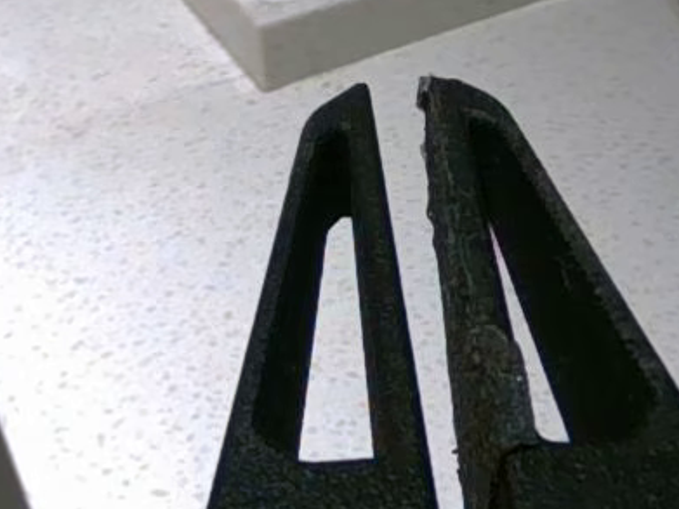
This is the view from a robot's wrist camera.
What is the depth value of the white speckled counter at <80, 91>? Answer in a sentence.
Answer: The white speckled counter at <80, 91> lies at roughly 22.9 in from the camera.
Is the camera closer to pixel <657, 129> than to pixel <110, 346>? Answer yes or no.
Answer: no
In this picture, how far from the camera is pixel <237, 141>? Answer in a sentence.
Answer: In camera coordinates, pixel <237, 141> has a depth of 21.6 in.
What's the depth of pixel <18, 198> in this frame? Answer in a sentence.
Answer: In camera coordinates, pixel <18, 198> has a depth of 20.5 in.
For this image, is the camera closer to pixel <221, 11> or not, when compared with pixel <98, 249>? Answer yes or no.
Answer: no
